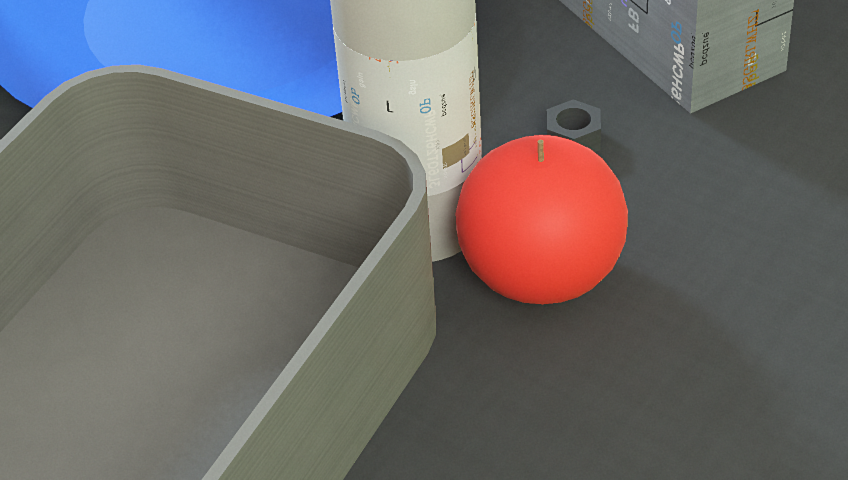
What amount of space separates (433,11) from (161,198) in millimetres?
189

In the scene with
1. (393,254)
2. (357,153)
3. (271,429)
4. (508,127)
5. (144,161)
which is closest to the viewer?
(271,429)

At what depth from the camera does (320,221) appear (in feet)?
2.546

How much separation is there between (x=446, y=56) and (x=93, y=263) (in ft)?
0.652

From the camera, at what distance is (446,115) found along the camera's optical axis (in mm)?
736

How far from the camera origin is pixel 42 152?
0.758 metres

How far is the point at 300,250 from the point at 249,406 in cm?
9.4

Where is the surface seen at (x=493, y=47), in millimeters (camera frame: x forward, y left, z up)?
(902, -36, 99)

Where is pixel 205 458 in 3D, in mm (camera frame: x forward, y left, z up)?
(709, 89, -89)

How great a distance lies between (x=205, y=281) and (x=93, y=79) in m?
0.102

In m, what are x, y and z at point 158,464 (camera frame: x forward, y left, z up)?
(0.708, 0.108, -0.091)

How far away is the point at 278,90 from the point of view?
0.877m

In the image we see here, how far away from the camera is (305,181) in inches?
30.04

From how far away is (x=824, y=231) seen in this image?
79.0 cm

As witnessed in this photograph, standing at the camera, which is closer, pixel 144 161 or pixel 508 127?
pixel 144 161

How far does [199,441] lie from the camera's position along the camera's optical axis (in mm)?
716

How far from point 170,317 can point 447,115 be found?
15.3 centimetres

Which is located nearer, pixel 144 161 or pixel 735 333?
pixel 735 333

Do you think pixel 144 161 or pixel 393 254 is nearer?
pixel 393 254

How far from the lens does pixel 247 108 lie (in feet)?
2.458

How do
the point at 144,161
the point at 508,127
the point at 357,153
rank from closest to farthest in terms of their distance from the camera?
1. the point at 357,153
2. the point at 144,161
3. the point at 508,127

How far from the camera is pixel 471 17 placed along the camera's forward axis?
720mm

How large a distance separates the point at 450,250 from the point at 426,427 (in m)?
0.101
